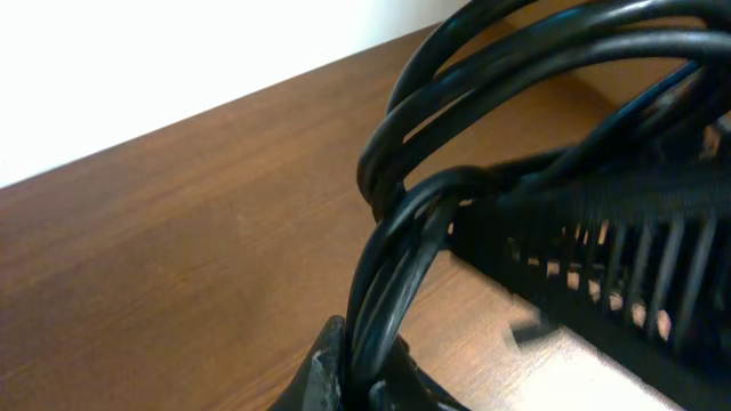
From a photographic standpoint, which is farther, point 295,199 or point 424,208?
point 295,199

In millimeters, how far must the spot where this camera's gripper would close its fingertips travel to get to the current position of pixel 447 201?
42

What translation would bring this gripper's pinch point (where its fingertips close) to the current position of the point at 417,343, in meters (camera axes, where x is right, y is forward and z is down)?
(0.062, 0.347, 0.130)

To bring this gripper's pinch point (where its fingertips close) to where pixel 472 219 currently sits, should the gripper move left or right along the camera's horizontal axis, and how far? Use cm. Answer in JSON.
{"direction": "right", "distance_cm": 2.9}

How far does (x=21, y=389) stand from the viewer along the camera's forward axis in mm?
367

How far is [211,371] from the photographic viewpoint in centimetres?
39.7

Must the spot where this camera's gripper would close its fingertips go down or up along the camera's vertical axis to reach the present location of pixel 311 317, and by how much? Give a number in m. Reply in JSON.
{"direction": "down", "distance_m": 0.099}

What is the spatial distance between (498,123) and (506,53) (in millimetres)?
616

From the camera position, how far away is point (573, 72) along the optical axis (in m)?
0.754

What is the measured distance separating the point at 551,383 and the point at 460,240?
0.440 metres

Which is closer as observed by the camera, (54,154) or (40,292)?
(40,292)

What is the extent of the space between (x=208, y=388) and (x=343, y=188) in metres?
0.295

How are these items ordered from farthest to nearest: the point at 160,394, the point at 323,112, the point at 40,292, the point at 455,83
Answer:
the point at 323,112, the point at 40,292, the point at 160,394, the point at 455,83

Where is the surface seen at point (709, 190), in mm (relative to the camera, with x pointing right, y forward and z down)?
(68, 72, -3)

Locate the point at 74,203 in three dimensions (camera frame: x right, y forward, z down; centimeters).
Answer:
(-37.2, 46.9, -0.3)

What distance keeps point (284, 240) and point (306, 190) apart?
0.083m

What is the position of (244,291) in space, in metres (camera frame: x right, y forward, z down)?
(-0.146, 0.444, 0.103)

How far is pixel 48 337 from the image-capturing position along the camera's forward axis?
392mm

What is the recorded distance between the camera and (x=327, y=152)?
56.5 centimetres

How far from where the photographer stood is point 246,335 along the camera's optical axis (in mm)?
420

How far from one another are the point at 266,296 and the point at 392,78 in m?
0.439

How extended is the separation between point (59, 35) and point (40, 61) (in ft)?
0.118

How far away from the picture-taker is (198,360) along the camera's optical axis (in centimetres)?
40.0

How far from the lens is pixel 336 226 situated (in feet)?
1.655

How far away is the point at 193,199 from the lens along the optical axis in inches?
19.52

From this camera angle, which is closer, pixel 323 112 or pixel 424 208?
pixel 424 208

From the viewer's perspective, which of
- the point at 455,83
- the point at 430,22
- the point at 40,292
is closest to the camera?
the point at 455,83
